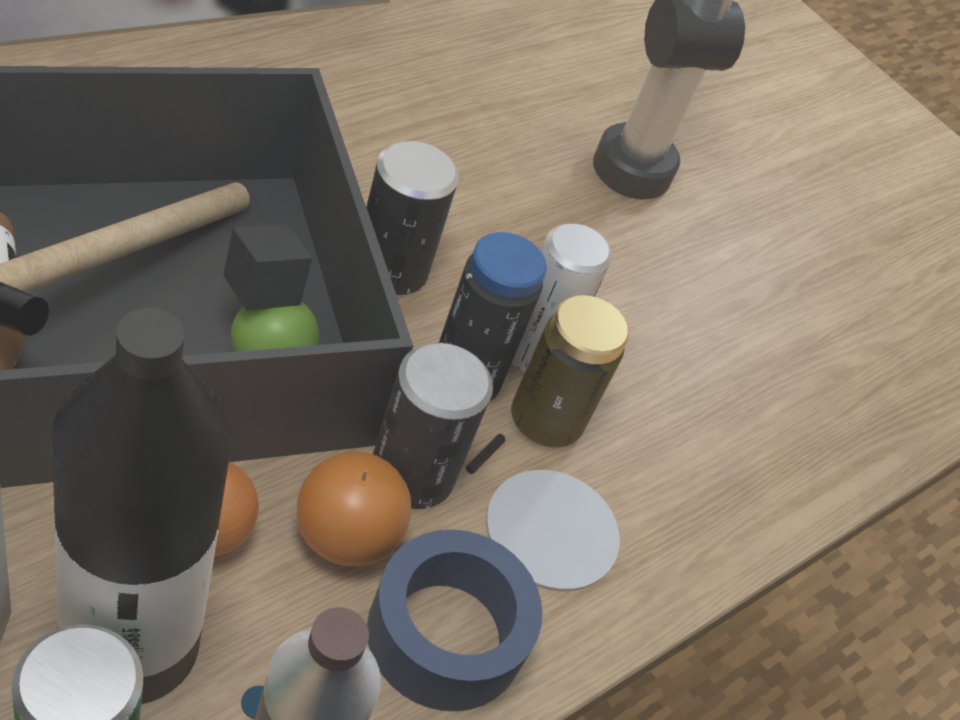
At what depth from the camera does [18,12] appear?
44.99 inches

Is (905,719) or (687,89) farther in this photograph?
(905,719)

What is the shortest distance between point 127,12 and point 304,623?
26.09 inches

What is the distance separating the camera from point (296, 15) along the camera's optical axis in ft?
4.111

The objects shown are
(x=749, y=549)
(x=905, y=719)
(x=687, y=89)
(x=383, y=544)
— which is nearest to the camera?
(x=383, y=544)

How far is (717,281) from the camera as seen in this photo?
1.153 m

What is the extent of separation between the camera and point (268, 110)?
1026 mm

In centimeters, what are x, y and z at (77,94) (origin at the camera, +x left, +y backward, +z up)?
(31.5, -95.6, 20.8)

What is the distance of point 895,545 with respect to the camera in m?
2.086

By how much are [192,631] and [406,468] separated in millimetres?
199

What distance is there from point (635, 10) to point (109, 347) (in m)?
0.780

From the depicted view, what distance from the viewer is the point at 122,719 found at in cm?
63.8

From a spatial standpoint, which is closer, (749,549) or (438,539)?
(438,539)

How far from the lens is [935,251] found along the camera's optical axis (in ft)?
4.153

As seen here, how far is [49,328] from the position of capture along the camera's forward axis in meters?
0.926

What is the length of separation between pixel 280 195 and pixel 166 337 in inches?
21.12

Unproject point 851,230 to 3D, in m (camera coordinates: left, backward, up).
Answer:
(-0.381, -1.253, 0.133)
